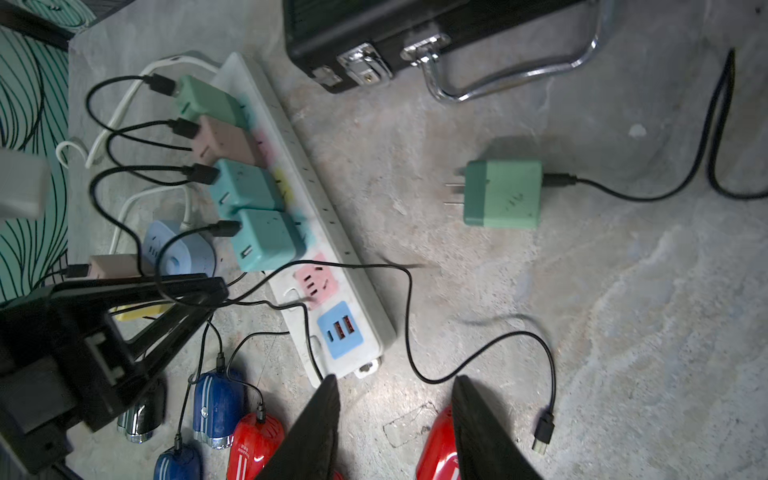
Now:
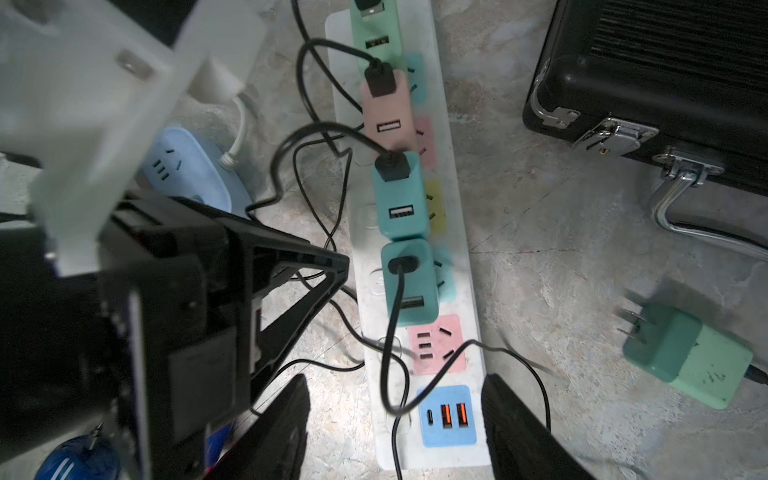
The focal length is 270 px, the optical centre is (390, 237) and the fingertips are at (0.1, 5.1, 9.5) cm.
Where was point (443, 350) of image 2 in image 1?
[321, 282]
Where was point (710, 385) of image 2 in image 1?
[513, 209]
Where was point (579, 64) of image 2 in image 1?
[290, 40]
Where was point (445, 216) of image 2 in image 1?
[291, 188]
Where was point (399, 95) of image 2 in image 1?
[204, 129]
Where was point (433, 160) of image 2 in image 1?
[273, 155]
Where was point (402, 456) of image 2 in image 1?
[323, 372]
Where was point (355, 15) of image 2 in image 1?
[172, 100]
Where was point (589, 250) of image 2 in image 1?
[414, 154]
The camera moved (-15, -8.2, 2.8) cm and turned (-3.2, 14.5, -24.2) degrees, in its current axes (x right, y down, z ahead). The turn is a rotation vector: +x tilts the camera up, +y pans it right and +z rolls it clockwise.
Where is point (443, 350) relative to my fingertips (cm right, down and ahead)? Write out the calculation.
In image 1: (321, 282)
Lens distortion: small
With the camera's turn undone = (321, 282) rotated by (3.2, -14.5, 24.2) degrees = (233, 220)
Shift in x = 233 - 443 = -210 px
Pixels from centre = 233 - 390 = -157 px
Depth = (focal length * move right - pixels from centre * move ahead) / shift = (270 * (-15) - (-157) * 2.8) / (-210) = (-4050 - (-439.6)) / (-210) = -3610.4 / (-210) = 17.2 cm
Right of the camera ~ 3.4 cm
Down from the camera ~ 6.7 cm
Offset = (right, down, depth) - fingertips = (3.4, 6.7, 17.2) - (0.1, 5.1, 9.5) = (3.3, 1.6, 7.7) cm
Would closing now pinch that exact spot? no
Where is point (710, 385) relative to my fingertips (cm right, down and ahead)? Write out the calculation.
In image 1: (513, 209)
Lens distortion: small
With the camera's turn undone = (513, 209) rotated by (3.2, -14.5, 24.2) degrees = (443, 232)
Shift in x = 443 - 710 = -267 px
Pixels from centre = 443 - 390 = 53 px
Depth = (focal length * move right - pixels from centre * move ahead) / shift = (270 * (-15) - 53 * 2.8) / (-267) = (-4050 - 148.4) / (-267) = -4198.4 / (-267) = 15.7 cm
Right of the camera ~ 18.7 cm
Down from the camera ~ 8.1 cm
Offset = (right, down, depth) - fingertips = (18.7, 8.1, 15.7) - (0.1, 5.1, 9.5) = (18.6, 3.0, 6.2) cm
Would closing now pinch that exact spot? no
